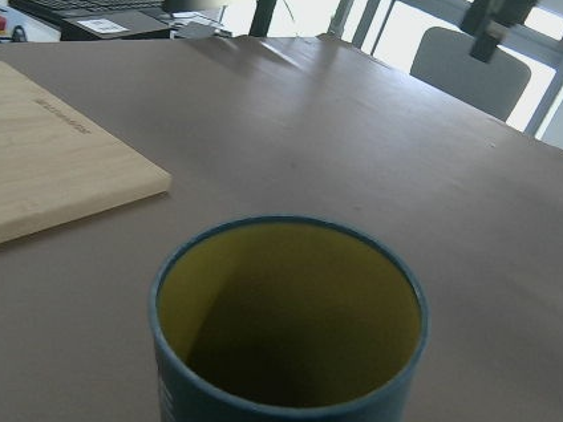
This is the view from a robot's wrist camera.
Input: What's the camera depth reading for the spot at <501, 404>?
A) 464 mm B) 121 mm C) 910 mm D) 237 mm
Output: A)
Input: distance from camera to the spot at <550, 406>?
A) 815 mm B) 1371 mm C) 484 mm D) 2308 mm
Output: C)
Input: Taking the spot at <8, 420> as the closer one, how much farther is the spot at <397, 173>?
A) 303 mm B) 510 mm C) 859 mm D) 180 mm
Output: B)
Input: Taking depth into account, what's the distance between the spot at <397, 173> and the spot at <550, 406>?
A) 395 mm B) 189 mm C) 90 mm
Output: A)
Input: What's the distance to the spot at <20, 368> from the camera position?
A) 189 mm B) 338 mm
Output: B)
Input: I'd like to know how much farther the spot at <64, 137> is than the spot at <13, 187> from where the camera is.
A) 207 mm B) 91 mm C) 137 mm
Output: B)
